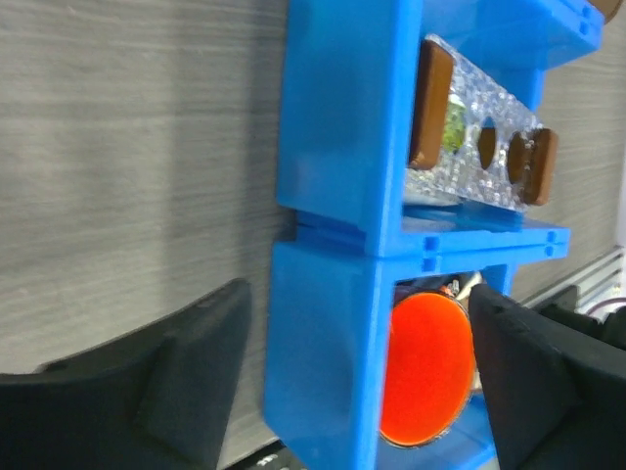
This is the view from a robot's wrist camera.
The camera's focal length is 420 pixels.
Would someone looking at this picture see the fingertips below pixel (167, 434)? no
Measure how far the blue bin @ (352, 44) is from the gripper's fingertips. 122 millimetres
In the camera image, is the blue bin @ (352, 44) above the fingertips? yes
